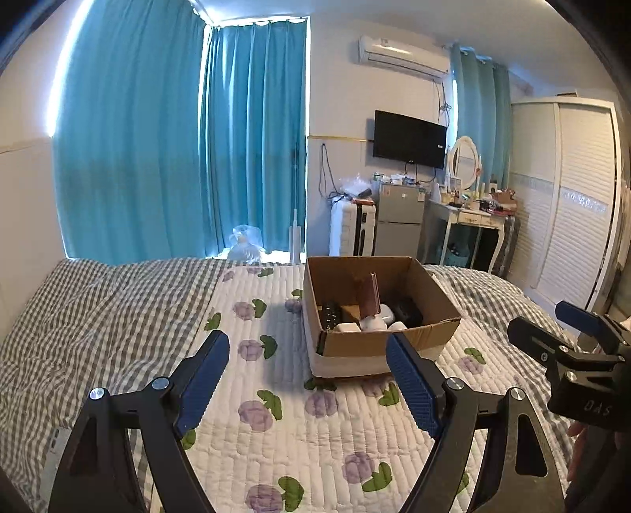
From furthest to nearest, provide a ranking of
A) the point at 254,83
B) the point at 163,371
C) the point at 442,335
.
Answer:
the point at 254,83, the point at 442,335, the point at 163,371

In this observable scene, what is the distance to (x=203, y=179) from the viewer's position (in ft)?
6.28

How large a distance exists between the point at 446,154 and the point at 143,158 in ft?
7.84

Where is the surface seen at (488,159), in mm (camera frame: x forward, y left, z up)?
(1770, -1858, 1131)

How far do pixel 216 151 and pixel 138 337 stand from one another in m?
2.01

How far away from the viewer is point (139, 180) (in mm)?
1010

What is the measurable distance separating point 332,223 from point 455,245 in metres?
1.23

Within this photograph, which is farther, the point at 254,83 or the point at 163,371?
the point at 254,83

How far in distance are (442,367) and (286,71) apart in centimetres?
235.2

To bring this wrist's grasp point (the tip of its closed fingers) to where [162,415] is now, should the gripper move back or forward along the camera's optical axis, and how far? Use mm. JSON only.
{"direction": "back", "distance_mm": 74}

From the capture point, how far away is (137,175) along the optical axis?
98.1 centimetres

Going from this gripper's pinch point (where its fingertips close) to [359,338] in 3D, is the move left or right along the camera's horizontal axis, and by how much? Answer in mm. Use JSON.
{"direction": "right", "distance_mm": 63}

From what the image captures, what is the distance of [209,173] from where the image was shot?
192.6 cm

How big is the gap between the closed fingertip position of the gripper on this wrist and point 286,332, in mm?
289

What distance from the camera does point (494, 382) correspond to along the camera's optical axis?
275mm

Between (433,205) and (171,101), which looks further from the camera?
(433,205)

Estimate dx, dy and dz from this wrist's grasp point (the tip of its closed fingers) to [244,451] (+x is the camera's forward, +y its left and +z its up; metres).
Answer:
(0.084, 0.070, -0.172)

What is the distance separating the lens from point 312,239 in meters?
2.25

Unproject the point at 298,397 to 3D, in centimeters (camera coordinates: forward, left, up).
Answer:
(30.7, 1.0, -17.8)

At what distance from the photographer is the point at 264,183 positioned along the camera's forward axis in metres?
2.03

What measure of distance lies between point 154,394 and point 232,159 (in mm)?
2219

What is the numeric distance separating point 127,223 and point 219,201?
1.16 metres

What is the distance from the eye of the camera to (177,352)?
0.31m

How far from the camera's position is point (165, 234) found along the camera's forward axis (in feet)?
4.44

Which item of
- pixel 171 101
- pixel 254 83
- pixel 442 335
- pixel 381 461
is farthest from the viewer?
pixel 254 83

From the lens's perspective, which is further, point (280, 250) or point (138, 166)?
point (280, 250)

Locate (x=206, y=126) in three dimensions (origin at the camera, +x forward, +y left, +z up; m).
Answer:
(1.731, 0.874, 1.256)
